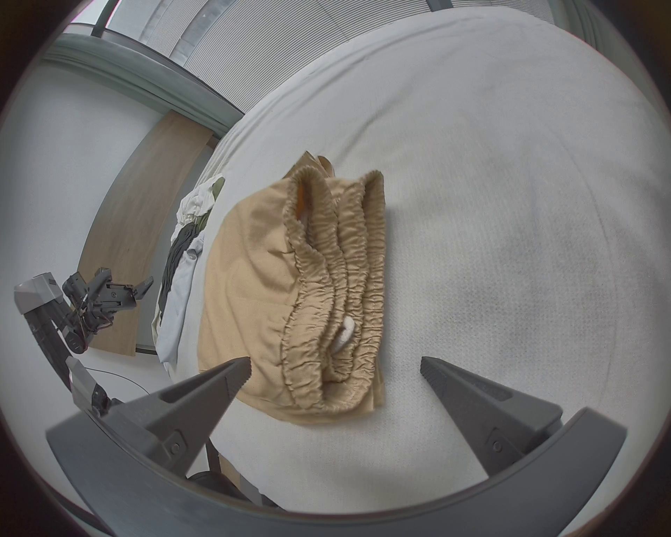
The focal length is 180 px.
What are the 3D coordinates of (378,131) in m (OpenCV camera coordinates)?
(0.047, -0.147, 0.162)

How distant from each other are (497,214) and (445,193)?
0.038m

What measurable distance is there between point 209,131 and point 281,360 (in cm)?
162.8

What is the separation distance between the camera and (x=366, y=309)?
0.354 feet

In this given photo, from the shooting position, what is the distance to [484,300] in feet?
0.263

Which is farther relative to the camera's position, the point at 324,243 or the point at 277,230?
the point at 277,230

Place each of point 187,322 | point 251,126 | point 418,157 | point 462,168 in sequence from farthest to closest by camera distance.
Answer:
point 251,126, point 187,322, point 418,157, point 462,168

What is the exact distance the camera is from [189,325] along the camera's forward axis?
33.9cm

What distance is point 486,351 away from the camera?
7.3 centimetres

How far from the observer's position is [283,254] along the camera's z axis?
14.8 centimetres

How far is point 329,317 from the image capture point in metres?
0.101

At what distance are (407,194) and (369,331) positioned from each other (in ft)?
0.334

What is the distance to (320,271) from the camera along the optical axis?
0.115 meters

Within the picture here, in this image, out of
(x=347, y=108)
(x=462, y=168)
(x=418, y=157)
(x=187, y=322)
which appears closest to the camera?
(x=462, y=168)

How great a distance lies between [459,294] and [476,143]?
119 mm

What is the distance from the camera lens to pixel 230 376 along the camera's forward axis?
0.228ft

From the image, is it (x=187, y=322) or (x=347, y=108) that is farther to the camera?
(x=187, y=322)

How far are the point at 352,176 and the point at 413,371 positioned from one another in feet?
0.552

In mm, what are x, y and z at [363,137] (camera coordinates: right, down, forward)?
(32, -145, 172)

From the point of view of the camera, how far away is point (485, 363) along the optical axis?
0.234ft

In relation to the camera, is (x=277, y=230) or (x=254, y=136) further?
(x=254, y=136)

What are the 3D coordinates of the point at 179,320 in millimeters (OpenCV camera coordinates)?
(-408, 135, 375)

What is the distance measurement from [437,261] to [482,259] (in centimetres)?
2.7
